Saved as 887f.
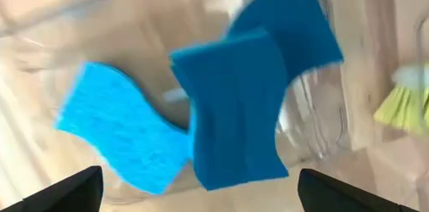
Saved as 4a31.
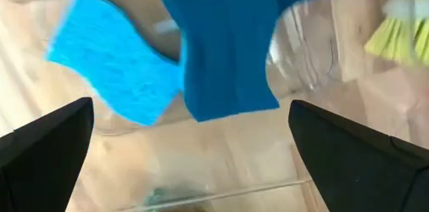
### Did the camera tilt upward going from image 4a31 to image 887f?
Yes.

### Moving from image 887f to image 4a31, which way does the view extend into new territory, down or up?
Down.

